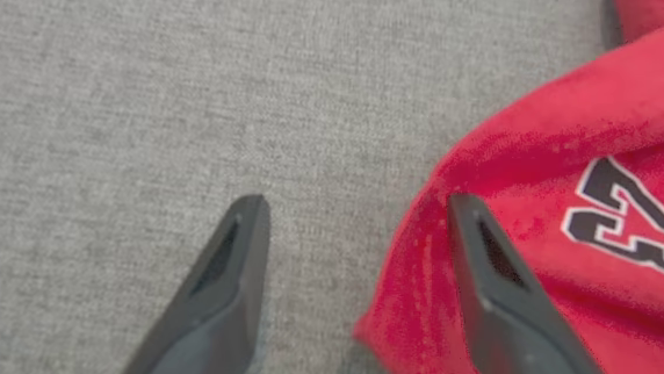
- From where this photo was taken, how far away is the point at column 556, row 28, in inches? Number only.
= 7
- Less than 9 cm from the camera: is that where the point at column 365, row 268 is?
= no
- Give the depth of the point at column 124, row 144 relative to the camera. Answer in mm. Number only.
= 134
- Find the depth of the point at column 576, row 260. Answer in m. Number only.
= 0.11
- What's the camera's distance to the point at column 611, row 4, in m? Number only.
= 0.18
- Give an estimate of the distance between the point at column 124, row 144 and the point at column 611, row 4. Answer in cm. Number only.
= 16
